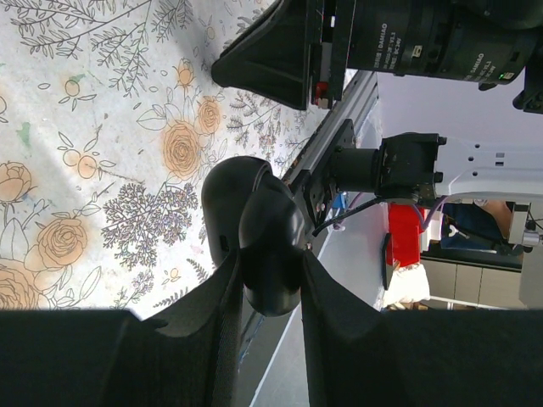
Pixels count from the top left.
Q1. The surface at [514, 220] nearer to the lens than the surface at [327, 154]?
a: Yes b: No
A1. b

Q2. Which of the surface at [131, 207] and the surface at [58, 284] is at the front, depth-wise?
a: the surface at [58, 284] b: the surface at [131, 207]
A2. a

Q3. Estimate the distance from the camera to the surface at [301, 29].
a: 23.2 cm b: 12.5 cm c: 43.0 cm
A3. a

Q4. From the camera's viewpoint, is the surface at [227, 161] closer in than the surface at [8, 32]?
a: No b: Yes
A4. b

